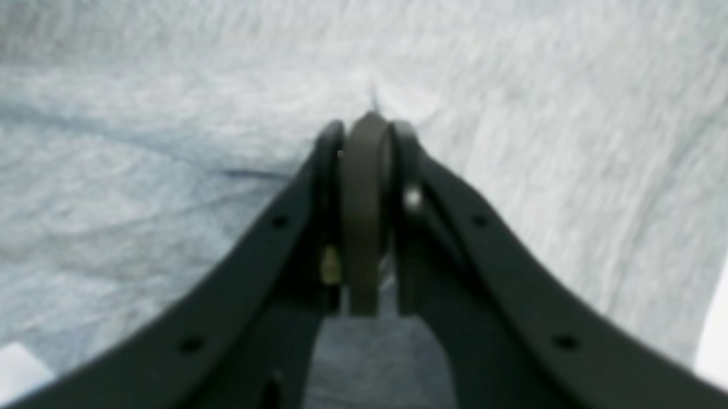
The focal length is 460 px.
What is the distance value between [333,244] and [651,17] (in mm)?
140

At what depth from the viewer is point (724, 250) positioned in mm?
144

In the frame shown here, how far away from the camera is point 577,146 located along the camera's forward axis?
14.7cm

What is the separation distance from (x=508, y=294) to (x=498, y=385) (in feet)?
0.047

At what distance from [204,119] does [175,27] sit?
0.041 meters

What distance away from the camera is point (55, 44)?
0.162 meters

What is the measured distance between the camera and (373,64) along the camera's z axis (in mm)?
155

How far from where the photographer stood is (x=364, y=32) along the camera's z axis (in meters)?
0.157

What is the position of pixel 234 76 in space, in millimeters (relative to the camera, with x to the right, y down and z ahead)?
(-43, -43, 153)

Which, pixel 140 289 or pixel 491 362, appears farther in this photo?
pixel 140 289

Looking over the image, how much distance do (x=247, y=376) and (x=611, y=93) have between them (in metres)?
0.143

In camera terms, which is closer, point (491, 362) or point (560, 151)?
point (491, 362)

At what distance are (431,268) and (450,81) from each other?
0.082m

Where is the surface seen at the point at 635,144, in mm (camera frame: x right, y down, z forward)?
(89, -20, 146)

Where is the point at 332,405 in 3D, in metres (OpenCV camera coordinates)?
(-0.009, 0.062, 0.148)

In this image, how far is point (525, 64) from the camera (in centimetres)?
15.1

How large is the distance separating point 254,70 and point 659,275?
148mm

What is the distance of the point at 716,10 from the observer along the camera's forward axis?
0.151 meters

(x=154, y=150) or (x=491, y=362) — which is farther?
(x=154, y=150)

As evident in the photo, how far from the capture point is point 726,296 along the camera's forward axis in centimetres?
14.3

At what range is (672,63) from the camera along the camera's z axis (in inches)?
5.87
